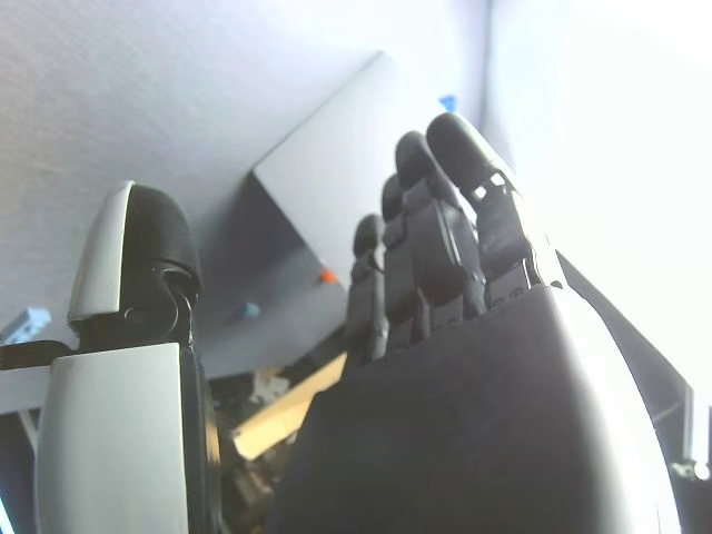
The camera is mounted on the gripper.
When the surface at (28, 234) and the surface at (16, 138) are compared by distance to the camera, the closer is the surface at (16, 138).
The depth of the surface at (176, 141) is 23.9 cm.
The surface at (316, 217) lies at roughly 27.7 cm from the camera.
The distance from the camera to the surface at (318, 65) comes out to 26.1 cm.
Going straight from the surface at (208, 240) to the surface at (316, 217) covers 12.7 cm.
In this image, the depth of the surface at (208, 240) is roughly 33.9 cm.
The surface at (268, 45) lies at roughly 22.6 cm from the camera.
